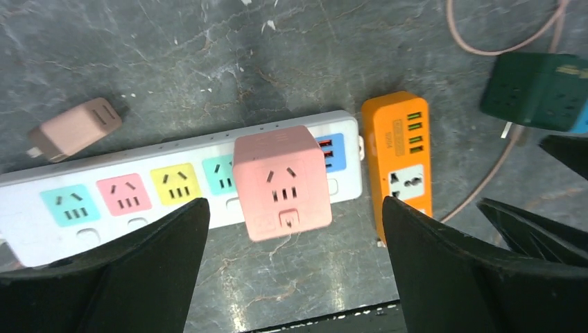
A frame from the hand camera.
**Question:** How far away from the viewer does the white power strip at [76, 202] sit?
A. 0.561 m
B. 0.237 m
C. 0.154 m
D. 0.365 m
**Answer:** B.

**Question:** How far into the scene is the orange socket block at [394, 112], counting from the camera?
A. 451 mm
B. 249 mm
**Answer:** B.

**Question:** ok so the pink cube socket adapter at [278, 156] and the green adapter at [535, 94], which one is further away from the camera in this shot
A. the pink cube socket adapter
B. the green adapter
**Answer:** B.

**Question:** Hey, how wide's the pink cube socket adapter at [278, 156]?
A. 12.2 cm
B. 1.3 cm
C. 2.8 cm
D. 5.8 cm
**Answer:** D.

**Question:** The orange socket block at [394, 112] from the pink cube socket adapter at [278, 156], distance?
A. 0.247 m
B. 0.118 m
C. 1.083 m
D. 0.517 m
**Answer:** B.

